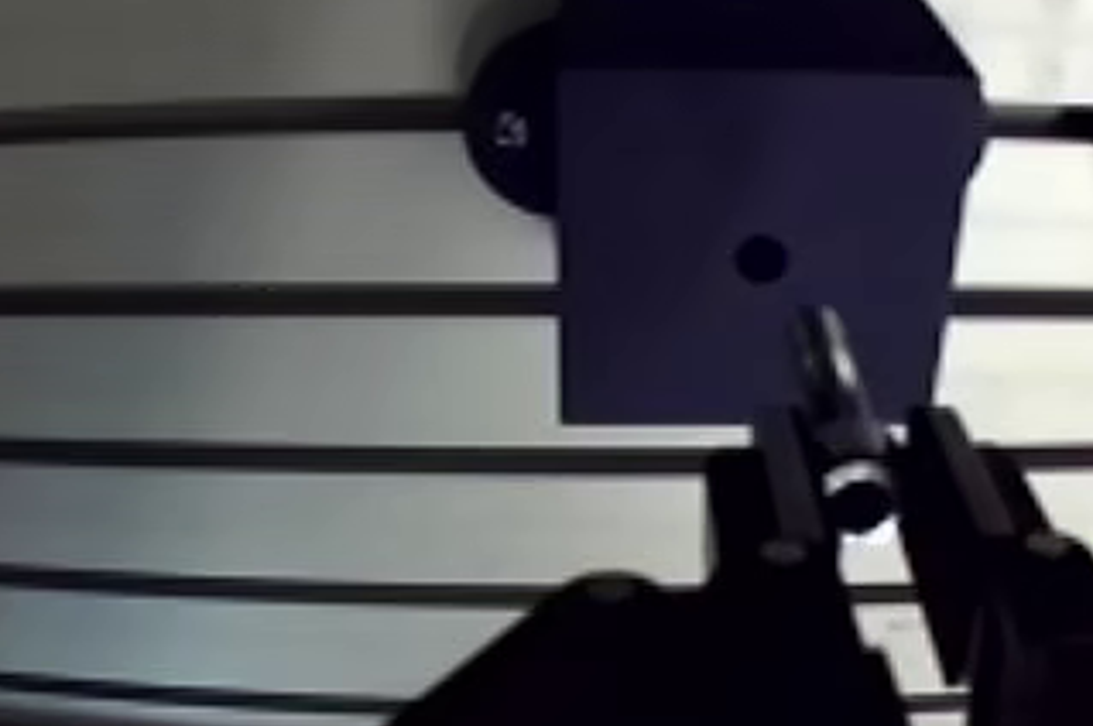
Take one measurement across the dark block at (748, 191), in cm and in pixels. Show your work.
Real size ≈ 7.3 cm
Edge pixels: (560, 191), (964, 191)
Apparent size = 964 - 560 = 404 px
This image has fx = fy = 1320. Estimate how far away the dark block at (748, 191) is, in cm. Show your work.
Depth = focal length · real size / apparent size = 1320 · 7.3 / 404 = 23.9 cm
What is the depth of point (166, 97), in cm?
29.4
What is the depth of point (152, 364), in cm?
33.5
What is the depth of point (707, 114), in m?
0.23
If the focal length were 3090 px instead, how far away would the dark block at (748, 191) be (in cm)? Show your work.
Depth = focal length · real size / apparent size = 3090 · 7.3 / 404 = 55.8 cm
